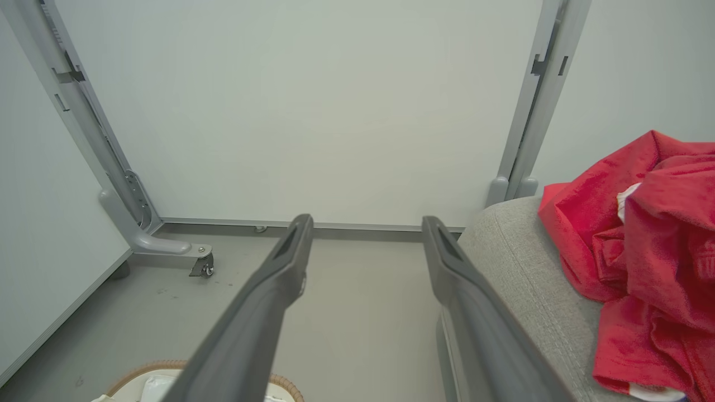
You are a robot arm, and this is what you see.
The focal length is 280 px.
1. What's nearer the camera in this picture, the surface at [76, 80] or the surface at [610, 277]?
surface at [610, 277]
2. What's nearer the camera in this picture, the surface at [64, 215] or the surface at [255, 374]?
surface at [255, 374]
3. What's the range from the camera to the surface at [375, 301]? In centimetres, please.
64.8
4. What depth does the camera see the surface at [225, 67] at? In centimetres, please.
56.5
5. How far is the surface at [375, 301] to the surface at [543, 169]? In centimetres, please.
50.1
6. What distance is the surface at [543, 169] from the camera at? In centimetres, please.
62.8
